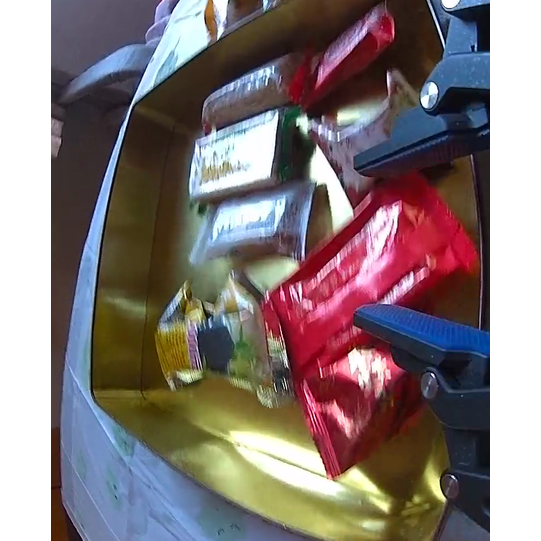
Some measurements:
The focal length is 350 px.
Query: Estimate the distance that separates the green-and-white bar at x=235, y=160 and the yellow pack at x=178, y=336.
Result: about 119 mm
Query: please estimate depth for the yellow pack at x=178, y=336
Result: about 206 mm
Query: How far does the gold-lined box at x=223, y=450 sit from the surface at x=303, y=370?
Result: about 85 mm
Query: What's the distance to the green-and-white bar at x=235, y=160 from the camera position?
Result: about 224 mm
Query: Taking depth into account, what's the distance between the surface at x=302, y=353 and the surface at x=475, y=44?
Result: about 150 mm
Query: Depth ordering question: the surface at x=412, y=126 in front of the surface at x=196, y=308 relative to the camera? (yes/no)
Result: yes
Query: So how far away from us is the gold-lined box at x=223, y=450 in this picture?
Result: about 201 mm
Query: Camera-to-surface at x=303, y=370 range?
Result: about 170 mm
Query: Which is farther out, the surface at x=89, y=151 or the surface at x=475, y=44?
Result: the surface at x=89, y=151
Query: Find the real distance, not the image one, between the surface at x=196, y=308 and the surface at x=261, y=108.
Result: about 141 mm
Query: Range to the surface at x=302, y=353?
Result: about 172 mm
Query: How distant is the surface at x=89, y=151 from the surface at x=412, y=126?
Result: about 1347 mm
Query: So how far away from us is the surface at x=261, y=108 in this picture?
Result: about 222 mm
